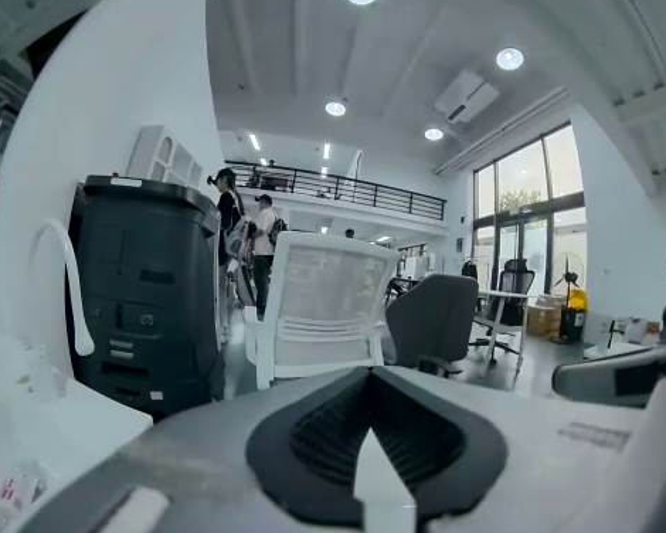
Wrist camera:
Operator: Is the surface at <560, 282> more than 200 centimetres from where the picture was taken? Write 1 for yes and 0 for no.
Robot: 1
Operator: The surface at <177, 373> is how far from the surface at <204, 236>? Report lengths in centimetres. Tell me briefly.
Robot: approx 52.3 centimetres
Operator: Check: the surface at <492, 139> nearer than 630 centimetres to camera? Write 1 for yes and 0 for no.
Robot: 1
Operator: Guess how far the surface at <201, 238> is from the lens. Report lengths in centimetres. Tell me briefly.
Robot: Roughly 77.6 centimetres from the viewpoint.
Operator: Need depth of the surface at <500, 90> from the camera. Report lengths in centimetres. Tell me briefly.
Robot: Roughly 268.9 centimetres from the viewpoint.
